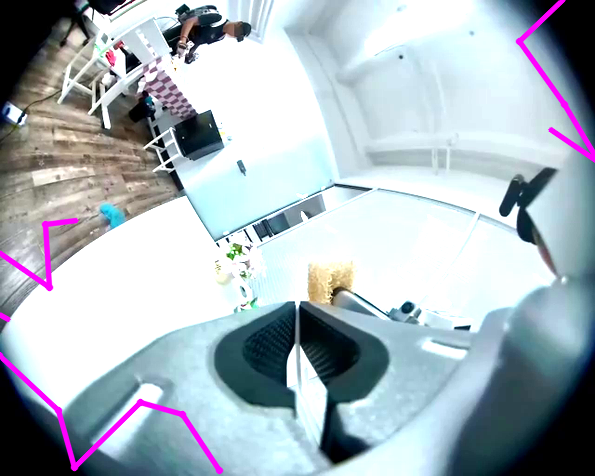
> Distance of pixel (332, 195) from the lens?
roughly 2.6 meters
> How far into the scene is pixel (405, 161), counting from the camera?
roughly 2.0 meters
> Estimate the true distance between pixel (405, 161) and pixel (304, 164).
roughly 1.8 meters
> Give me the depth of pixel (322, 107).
roughly 1.9 meters
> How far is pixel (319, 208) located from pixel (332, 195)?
roughly 0.4 meters
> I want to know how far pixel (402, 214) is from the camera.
roughly 1.0 meters
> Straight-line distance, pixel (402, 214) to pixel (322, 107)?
roughly 2.2 meters
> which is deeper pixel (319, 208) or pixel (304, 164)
pixel (319, 208)
